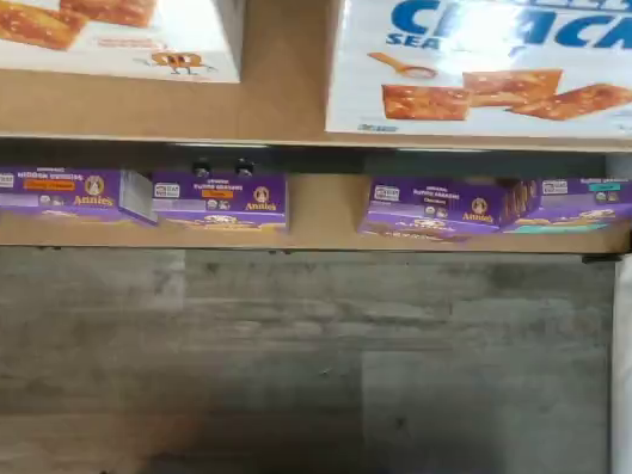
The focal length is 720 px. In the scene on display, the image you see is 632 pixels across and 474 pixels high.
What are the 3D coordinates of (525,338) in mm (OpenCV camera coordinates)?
(289, 140, 994)

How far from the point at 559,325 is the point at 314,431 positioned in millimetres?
368

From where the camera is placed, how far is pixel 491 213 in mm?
741

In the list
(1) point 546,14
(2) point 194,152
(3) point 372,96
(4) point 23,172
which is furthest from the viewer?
(4) point 23,172

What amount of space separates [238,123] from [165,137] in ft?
0.10

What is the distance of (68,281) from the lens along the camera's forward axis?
3.260 ft

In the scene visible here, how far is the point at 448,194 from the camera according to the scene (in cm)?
74.2

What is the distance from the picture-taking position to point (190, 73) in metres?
0.28

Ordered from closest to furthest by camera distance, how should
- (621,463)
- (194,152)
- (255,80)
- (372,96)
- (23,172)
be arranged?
(372,96)
(255,80)
(194,152)
(23,172)
(621,463)

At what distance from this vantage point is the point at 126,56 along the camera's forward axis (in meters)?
0.26

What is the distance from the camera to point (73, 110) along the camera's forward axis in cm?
28.8

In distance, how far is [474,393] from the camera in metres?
0.99

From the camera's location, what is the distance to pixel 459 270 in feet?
3.29

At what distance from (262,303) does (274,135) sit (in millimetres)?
721

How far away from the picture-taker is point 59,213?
754 mm

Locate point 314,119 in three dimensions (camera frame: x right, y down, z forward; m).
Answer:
(0.000, -0.047, 0.288)

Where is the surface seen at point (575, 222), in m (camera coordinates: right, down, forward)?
(0.302, -0.017, 0.835)

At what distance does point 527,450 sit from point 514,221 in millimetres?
345

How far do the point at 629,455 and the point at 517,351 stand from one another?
19.1 cm

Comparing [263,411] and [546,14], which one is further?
[263,411]

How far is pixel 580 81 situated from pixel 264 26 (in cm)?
13.2

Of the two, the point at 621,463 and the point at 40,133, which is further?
the point at 621,463

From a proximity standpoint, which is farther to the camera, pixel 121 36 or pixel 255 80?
pixel 255 80
